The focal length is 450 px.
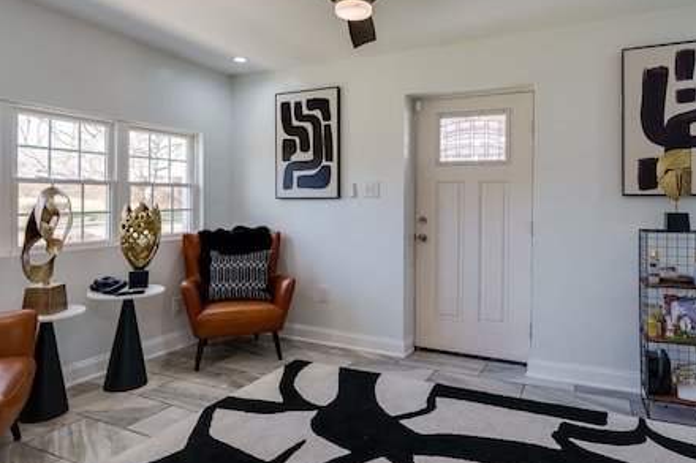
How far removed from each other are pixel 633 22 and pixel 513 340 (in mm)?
2447

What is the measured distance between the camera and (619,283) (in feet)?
9.66

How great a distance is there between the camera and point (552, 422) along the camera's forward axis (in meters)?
2.43

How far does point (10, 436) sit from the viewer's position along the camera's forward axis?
257 cm

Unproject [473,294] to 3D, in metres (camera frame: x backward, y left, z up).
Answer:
(-3.67, -1.04, -0.51)

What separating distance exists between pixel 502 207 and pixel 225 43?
2.55 m

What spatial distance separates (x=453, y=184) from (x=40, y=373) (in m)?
3.02

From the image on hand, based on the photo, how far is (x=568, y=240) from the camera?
308cm

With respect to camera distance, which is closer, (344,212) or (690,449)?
(690,449)

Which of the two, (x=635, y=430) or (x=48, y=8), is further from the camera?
(x=48, y=8)

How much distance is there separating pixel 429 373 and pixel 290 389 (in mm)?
1047

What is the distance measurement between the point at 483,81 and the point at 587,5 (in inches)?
33.8

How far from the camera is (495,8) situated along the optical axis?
8.86 feet

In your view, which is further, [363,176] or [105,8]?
[363,176]

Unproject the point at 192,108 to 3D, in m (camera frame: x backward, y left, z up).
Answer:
(-4.06, 1.40, 1.13)

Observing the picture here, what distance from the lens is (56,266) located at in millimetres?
3122

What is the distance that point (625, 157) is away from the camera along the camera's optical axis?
2811 millimetres

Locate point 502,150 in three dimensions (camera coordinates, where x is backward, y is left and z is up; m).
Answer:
(-3.45, -1.24, 0.65)

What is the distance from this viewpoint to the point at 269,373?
3303 mm

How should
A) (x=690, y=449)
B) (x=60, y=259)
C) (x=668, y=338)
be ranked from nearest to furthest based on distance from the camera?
(x=690, y=449)
(x=668, y=338)
(x=60, y=259)

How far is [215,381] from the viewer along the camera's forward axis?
3274 mm

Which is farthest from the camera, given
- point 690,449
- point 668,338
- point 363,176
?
point 363,176

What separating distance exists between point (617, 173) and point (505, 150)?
833 mm
